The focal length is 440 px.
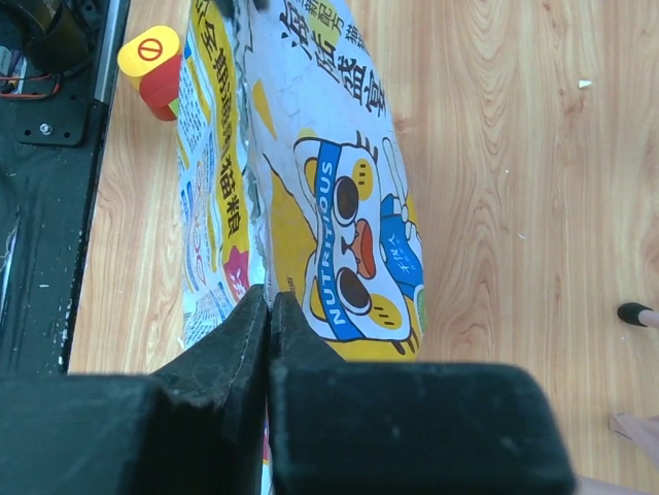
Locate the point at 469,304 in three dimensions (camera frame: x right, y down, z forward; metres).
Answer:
(0.126, 0.052, 0.417)

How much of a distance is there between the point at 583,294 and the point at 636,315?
0.138ft

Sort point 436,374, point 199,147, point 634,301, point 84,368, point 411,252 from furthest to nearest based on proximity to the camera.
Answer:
1. point 634,301
2. point 84,368
3. point 411,252
4. point 199,147
5. point 436,374

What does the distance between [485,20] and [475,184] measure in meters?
0.18

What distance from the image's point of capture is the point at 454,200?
1.421 feet

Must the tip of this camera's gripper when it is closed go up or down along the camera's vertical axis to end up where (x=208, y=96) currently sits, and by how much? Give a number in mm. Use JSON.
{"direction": "up", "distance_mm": 88}

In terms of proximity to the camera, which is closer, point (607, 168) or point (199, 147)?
point (199, 147)

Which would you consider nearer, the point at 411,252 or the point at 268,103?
the point at 268,103

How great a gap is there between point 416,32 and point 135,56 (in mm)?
282

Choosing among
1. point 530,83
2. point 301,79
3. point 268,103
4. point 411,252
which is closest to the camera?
point 268,103

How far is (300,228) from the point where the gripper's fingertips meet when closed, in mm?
41

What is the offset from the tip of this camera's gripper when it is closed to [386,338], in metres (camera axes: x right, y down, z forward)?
(0.047, 0.027, 0.070)

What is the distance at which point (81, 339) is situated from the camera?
1.267ft

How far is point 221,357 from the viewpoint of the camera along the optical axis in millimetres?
87

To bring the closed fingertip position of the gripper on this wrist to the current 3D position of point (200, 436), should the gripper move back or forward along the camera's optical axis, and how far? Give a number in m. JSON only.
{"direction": "back", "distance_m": 0.102}

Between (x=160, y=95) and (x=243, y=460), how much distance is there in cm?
40.4

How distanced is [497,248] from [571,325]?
3.72 inches

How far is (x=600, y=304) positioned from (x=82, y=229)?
490 millimetres

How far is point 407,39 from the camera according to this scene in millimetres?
459

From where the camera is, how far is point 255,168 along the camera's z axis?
15.7 cm

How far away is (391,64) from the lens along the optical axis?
453mm

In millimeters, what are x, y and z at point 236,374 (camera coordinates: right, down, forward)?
(-17, 23, 78)

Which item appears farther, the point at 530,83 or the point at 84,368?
the point at 530,83

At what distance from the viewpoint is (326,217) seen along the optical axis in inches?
8.35

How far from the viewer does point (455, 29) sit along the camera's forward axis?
0.47m

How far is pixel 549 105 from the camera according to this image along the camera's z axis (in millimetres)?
457

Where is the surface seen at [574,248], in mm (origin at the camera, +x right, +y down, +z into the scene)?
(227, 1, 433)
